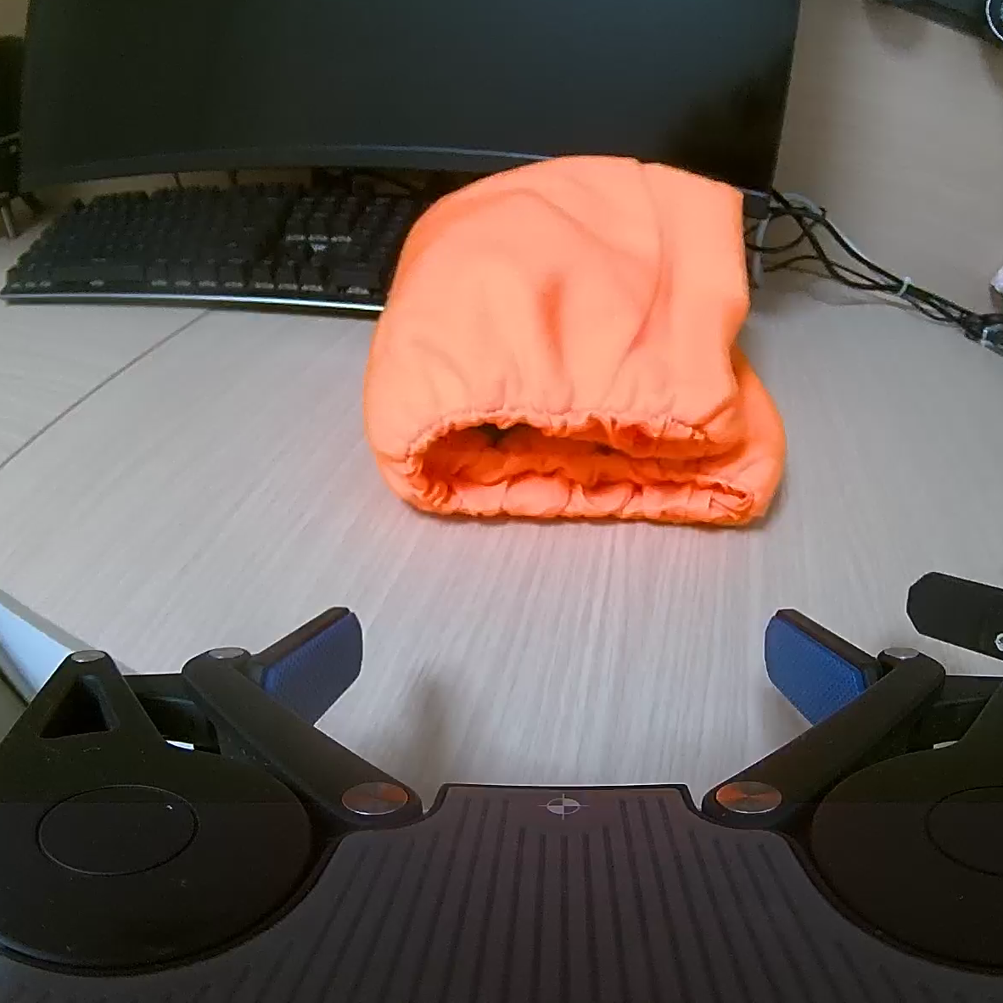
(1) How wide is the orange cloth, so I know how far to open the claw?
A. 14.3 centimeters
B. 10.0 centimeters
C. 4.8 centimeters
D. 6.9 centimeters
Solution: A.
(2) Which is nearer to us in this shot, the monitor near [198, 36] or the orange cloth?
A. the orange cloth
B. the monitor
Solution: A.
